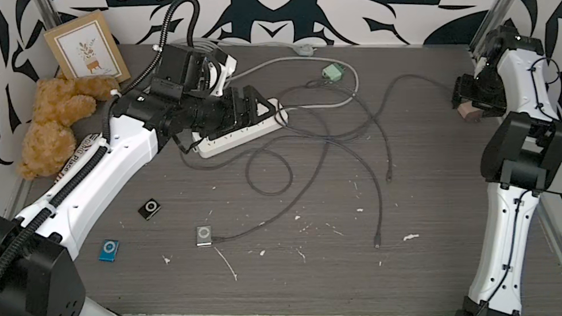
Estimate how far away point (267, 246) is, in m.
0.881
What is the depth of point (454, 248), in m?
0.875
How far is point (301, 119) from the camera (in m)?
1.074
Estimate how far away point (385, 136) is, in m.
1.048
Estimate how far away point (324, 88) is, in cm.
113.7
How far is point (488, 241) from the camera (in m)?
0.704
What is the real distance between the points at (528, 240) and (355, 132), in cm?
43.4
